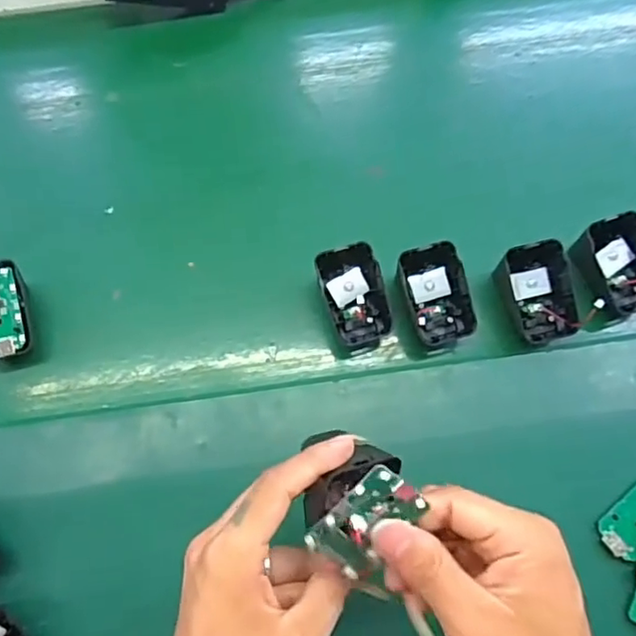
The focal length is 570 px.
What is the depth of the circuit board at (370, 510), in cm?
26.7
